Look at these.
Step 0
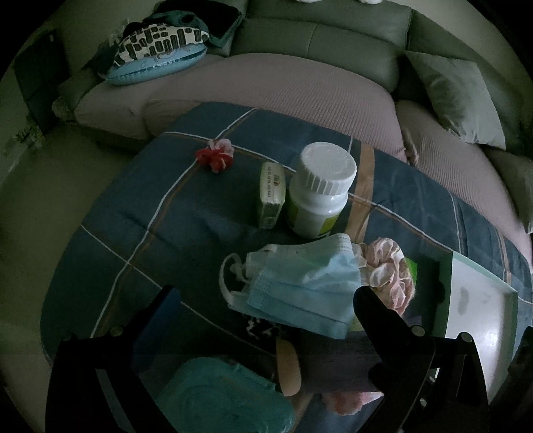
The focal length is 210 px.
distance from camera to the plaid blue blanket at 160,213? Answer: Its depth is about 22.2 centimeters.
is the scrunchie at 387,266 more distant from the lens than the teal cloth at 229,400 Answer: yes
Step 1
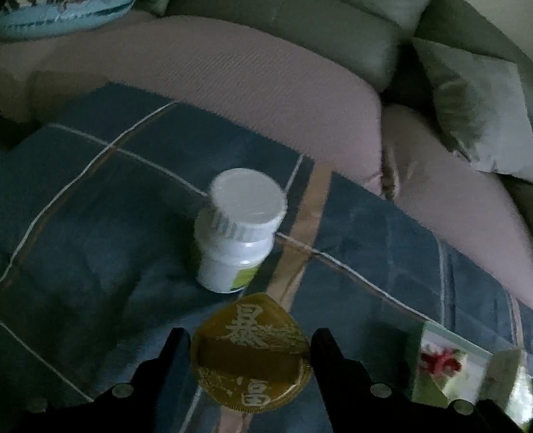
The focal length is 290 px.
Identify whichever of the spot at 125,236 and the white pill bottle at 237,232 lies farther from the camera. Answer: The spot at 125,236 is more distant.
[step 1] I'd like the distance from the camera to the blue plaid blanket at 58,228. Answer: That's 20.9 centimeters.
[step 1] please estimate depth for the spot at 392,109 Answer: Depth: 76.4 centimeters.
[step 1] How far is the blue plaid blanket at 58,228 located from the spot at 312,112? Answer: Straight line: 42.7 centimeters.
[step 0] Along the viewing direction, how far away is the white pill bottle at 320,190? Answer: 15.5 centimeters from the camera.
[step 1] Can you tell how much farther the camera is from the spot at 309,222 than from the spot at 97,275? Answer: Something like 9.9 centimeters.
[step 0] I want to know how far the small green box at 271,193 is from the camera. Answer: Its depth is about 17.9 centimeters.
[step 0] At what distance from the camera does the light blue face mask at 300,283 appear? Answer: That's 13.0 centimeters.
